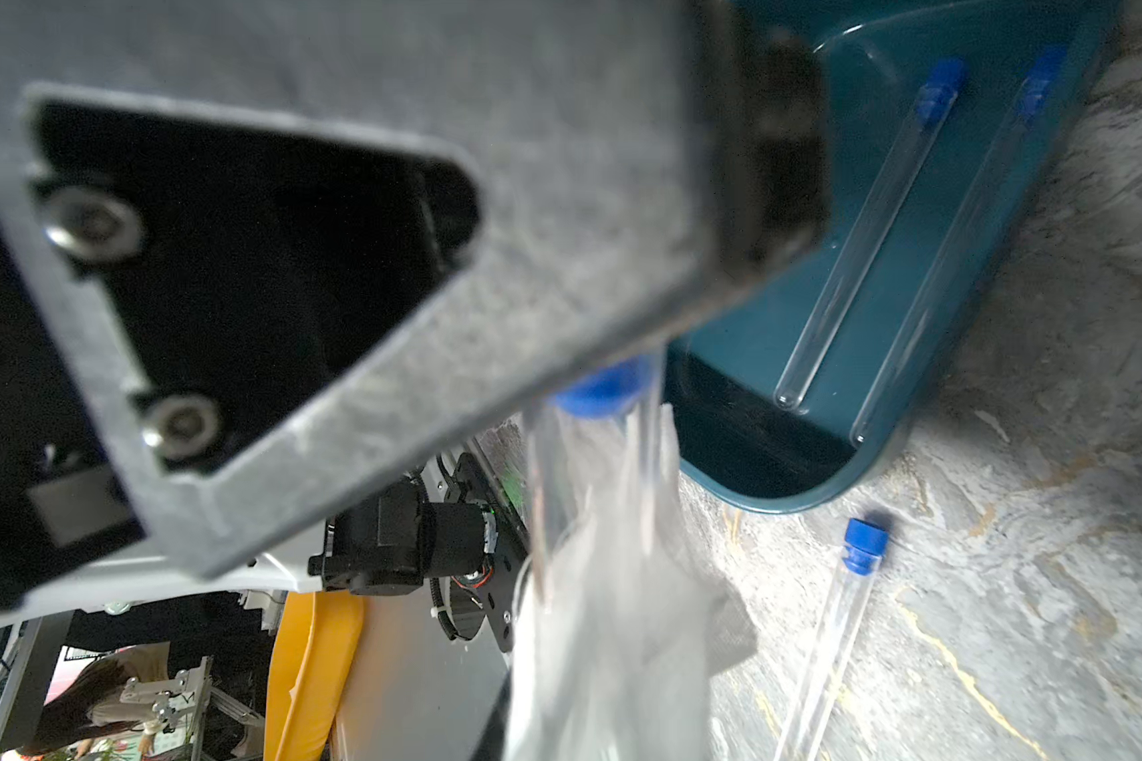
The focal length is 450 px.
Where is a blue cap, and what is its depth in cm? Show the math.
Position in the image: (865, 538)
Edge pixels: (852, 572), (871, 524)
Size in pixels = √((871 − 852)² + (572 − 524)²) = 52 px
Physical size ≈ 2.1 cm
Distance = focal length × physical size / size in pixels = 450 × 2.1 / 52 = 18.2 cm
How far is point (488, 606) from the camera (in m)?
0.412
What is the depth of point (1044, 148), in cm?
13.1
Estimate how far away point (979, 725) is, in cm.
16.5
